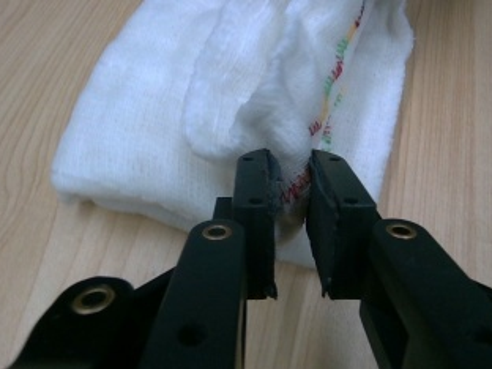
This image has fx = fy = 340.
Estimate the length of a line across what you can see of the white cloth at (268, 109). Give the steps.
True span ≈ 12.2 cm
Edge pixels: (99, 63), (389, 142)
Span in the image = sqrt((389 - 99)^2 + (142 - 63)^2) = 301 px
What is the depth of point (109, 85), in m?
0.129
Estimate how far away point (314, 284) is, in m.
0.123
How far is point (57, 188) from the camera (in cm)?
12.0
